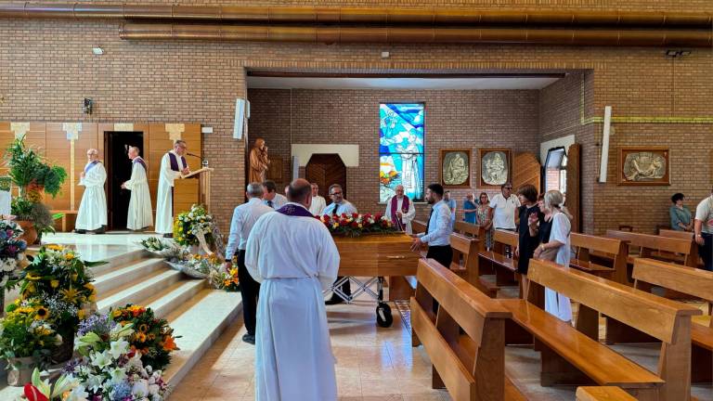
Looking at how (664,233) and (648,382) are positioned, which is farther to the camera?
(664,233)

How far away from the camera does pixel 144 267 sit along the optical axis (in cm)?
804

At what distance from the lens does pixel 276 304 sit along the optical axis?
4.01 metres

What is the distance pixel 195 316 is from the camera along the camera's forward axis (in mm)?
6984

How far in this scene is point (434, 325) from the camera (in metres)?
4.67

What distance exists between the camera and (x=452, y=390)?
362 centimetres

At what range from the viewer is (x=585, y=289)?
14.1ft

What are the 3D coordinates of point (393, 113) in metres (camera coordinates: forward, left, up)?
(17.41, -1.19, 2.81)

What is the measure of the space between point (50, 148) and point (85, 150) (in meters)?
0.78

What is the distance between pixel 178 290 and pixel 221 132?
18.6 feet

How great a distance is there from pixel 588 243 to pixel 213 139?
8.54 metres

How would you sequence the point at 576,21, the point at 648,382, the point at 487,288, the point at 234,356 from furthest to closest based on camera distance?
the point at 576,21, the point at 487,288, the point at 234,356, the point at 648,382

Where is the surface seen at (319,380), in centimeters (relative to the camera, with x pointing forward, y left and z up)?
(406, 28, -136)

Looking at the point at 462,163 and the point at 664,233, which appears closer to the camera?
the point at 664,233

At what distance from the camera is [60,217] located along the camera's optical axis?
11.9 m

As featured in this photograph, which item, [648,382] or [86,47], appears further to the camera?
[86,47]

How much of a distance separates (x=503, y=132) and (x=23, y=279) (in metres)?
15.3

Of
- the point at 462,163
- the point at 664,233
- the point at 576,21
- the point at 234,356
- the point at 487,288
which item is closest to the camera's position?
the point at 234,356

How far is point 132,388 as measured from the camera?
3086mm

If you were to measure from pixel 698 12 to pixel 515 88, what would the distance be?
215 inches

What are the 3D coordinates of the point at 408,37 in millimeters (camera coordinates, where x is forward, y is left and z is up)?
(12477, -1195, 3778)

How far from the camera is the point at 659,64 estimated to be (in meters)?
13.1

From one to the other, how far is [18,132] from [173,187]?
4183 mm
